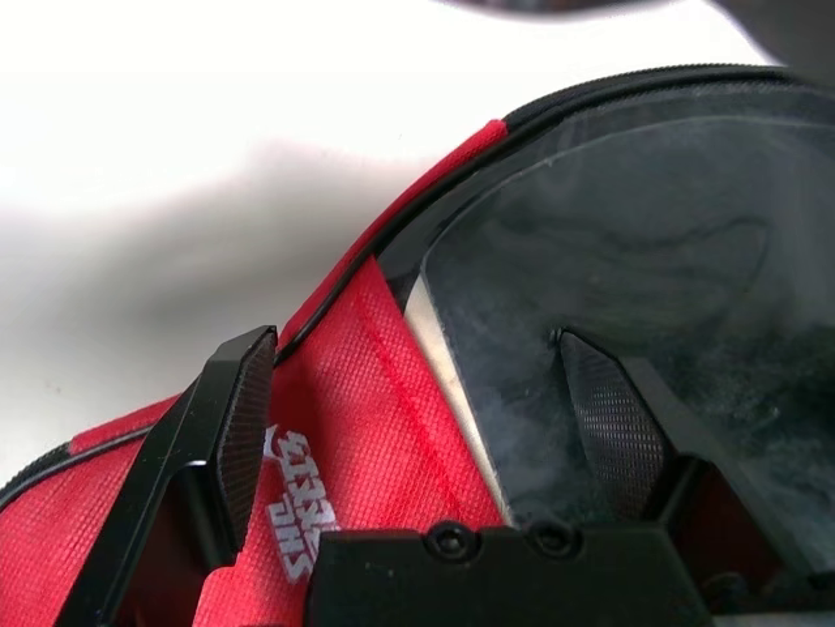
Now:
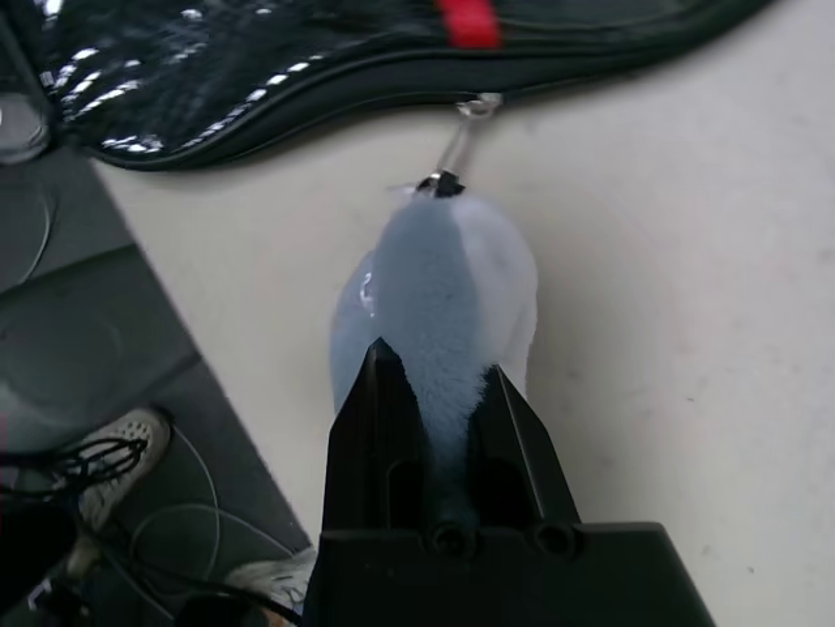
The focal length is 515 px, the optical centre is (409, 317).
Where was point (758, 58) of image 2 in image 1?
out of view
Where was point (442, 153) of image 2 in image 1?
out of view
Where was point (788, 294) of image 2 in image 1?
out of view
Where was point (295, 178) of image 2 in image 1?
out of view
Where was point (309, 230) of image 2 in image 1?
out of view
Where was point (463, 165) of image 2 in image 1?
out of view
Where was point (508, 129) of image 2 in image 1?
out of view
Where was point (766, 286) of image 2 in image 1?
out of view
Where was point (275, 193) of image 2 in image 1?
out of view
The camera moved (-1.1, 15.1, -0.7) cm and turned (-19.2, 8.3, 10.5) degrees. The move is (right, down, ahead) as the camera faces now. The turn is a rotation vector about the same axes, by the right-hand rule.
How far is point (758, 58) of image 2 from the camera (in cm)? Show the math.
In image 1: out of view, so can't triangulate
Depth ≈ 17.3 cm
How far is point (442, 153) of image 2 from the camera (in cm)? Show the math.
In image 1: out of view, so can't triangulate
Depth ≈ 18.7 cm
